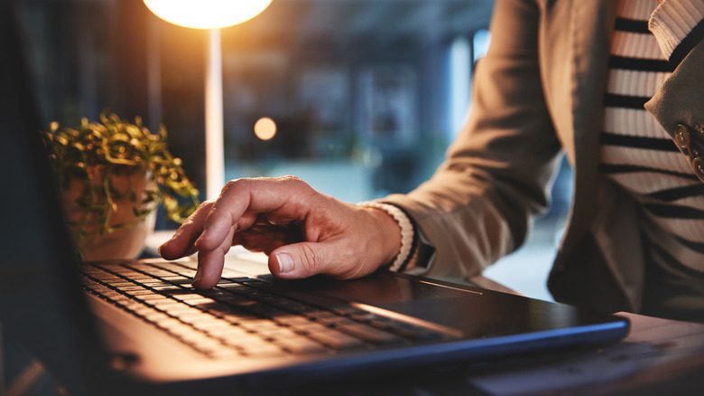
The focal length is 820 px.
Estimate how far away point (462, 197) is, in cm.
71.4
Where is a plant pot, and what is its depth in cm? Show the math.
Position in the image: (120, 218)
Edges: (88, 260), (132, 170)
Size in pixels = √((132 − 88)² + (260 − 170)²) = 100 px
Actual size ≈ 8.8 cm
Distance from the camera = focal length × actual size / size in pixels = 820 × 8.8 / 100 = 72.2 cm
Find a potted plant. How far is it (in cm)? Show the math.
Position in the image: (116, 183)
Edges: (57, 122), (151, 231)
Size in pixels = √((151 − 57)² + (231 − 122)²) = 144 px
Actual size ≈ 12.7 cm
Distance from the camera = focal length × actual size / size in pixels = 820 × 12.7 / 144 = 72.3 cm
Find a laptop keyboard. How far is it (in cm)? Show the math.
Position in the image: (242, 313)
Edges: (85, 286), (445, 337)
Size in pixels = √((445 − 85)² + (337 − 286)²) = 364 px
Actual size ≈ 19.8 cm
Distance from the camera = focal length × actual size / size in pixels = 820 × 19.8 / 364 = 44.6 cm
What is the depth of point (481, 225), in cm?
71.4
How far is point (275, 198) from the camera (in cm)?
56.9
